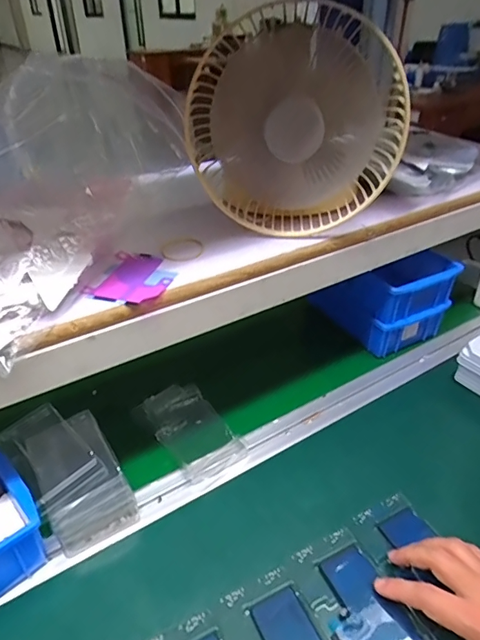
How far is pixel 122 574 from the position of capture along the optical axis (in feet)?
1.376

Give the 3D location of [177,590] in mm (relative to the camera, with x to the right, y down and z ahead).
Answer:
(-55, 237, 402)

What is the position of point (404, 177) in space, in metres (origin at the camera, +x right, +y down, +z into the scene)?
(0.176, -0.152, 0.489)

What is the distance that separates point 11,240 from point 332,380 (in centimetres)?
52.4

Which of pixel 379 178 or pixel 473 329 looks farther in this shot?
pixel 473 329

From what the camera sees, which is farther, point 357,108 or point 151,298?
point 357,108

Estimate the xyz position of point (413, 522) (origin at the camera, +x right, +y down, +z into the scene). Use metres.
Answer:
(0.172, 0.201, 0.456)

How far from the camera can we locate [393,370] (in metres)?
0.656

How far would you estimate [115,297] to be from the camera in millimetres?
385

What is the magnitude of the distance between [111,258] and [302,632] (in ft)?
1.191

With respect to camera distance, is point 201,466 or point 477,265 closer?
point 201,466

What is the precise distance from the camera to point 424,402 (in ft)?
1.964

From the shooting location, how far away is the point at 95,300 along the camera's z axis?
0.377 metres

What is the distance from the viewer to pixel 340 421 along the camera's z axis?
56.5 centimetres

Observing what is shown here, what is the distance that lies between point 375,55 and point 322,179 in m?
0.123

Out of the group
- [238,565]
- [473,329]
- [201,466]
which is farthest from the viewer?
[473,329]

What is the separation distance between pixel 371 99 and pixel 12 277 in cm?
34.9

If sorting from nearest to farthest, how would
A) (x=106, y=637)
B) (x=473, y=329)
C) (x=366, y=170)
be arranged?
(x=106, y=637) → (x=366, y=170) → (x=473, y=329)

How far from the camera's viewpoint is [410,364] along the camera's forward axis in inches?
26.22

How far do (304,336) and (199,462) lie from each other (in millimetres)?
352

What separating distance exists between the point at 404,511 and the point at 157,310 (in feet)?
1.050

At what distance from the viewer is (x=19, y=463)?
0.458 meters

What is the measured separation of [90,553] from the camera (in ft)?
1.439
